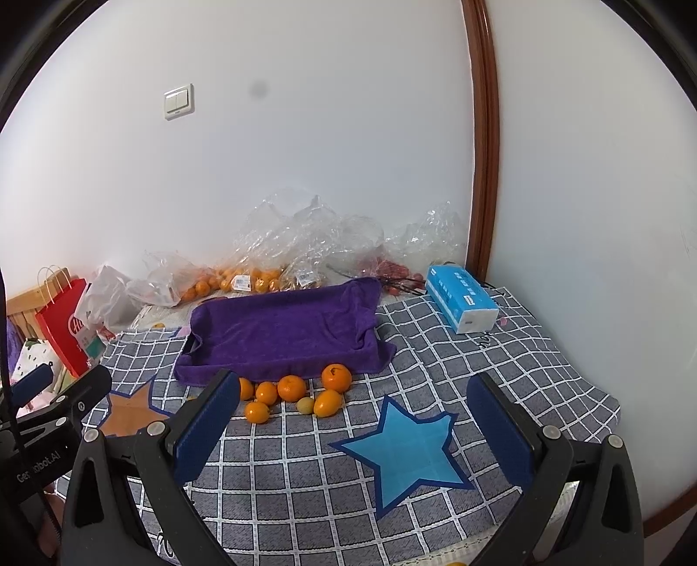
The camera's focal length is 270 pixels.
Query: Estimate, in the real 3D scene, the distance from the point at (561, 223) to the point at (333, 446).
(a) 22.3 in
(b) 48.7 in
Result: a
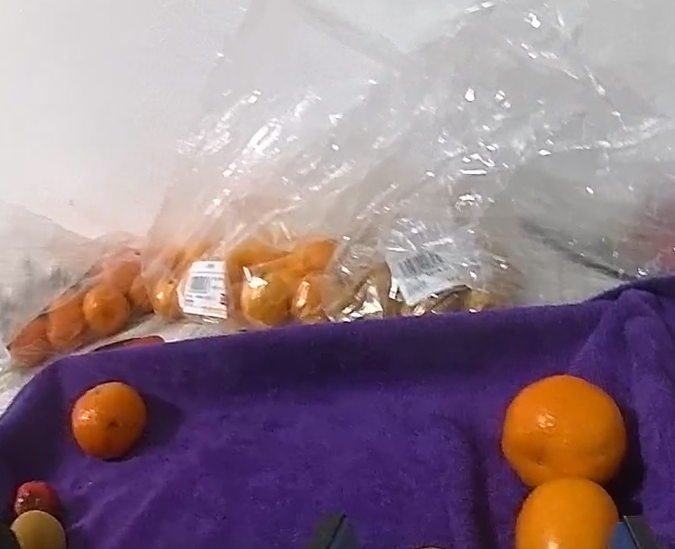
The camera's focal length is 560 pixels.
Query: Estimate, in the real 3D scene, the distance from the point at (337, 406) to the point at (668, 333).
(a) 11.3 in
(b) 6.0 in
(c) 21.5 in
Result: b
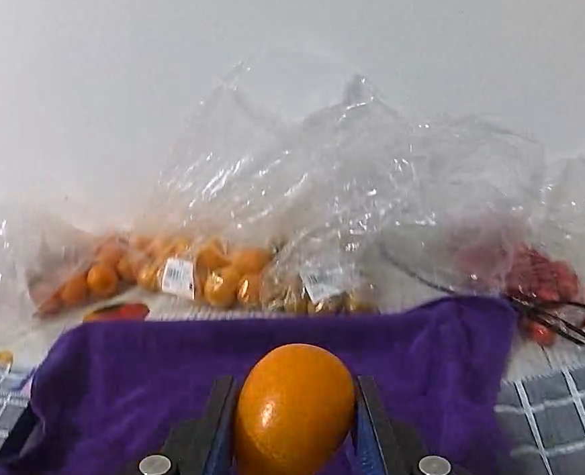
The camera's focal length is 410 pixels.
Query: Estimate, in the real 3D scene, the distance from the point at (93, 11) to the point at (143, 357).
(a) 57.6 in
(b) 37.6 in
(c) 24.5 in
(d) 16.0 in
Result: d
